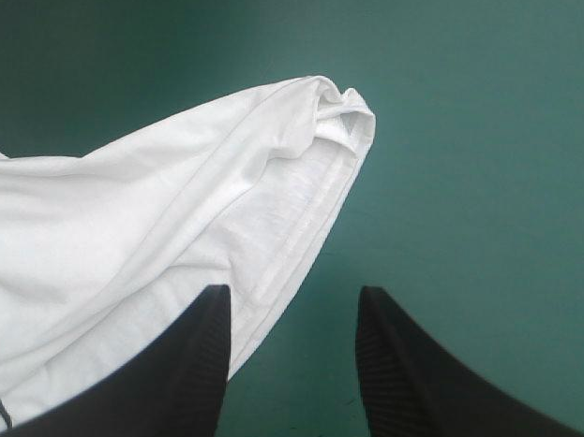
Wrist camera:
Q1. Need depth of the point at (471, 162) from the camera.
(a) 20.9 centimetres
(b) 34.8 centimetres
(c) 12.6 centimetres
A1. (b)

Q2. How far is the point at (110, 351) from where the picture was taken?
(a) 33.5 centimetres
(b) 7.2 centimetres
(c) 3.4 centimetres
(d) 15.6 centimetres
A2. (a)

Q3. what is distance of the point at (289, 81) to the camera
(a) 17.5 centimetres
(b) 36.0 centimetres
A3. (b)

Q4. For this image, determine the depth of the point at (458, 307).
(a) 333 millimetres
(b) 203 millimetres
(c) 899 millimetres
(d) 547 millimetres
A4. (a)

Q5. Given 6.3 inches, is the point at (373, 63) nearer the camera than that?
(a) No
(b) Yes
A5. (a)

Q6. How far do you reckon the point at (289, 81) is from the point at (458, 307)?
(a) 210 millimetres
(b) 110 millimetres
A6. (a)

